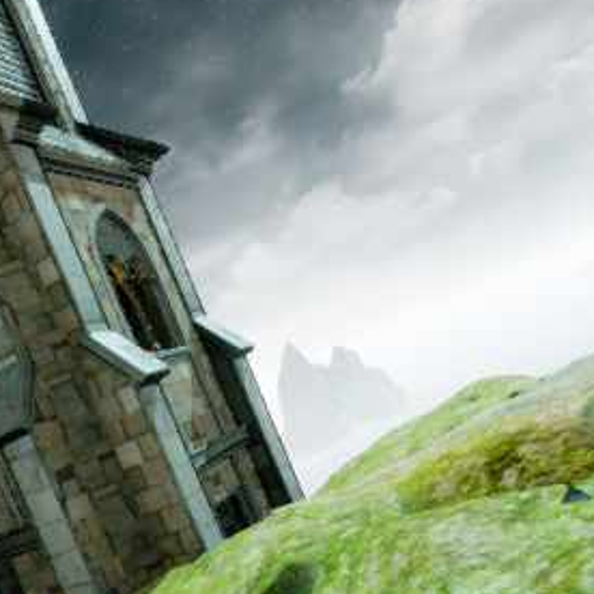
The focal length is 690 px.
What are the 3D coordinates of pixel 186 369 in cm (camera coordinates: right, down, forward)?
(-226, 148, 1387)

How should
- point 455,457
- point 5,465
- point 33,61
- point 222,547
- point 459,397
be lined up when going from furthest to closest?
point 459,397
point 33,61
point 5,465
point 222,547
point 455,457

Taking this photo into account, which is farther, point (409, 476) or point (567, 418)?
point (409, 476)

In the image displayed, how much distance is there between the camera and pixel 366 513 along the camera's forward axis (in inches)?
283

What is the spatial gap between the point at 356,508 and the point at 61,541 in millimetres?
5230

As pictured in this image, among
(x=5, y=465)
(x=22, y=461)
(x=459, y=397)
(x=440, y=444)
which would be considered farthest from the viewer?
(x=459, y=397)

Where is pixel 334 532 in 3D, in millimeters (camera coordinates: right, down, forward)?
(398, 2476, 7100)

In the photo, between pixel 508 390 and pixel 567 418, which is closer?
pixel 567 418

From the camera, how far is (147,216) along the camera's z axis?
50.1 ft

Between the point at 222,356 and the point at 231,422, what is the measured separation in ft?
4.76

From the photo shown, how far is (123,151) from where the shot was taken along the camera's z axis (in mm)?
15462

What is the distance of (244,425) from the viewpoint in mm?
14684

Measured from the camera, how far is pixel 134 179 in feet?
49.8

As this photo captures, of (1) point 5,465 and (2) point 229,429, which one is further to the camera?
(2) point 229,429

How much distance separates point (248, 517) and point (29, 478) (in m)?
5.10

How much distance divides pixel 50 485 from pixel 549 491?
299 inches

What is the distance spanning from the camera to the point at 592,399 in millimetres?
6617

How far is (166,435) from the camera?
11051mm

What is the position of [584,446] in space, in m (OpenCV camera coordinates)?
(2.32, 1.30, 6.16)

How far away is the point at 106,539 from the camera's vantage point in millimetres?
10502

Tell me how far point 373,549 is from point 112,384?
22.1ft

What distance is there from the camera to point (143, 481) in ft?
35.8

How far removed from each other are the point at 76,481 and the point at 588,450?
24.7 ft
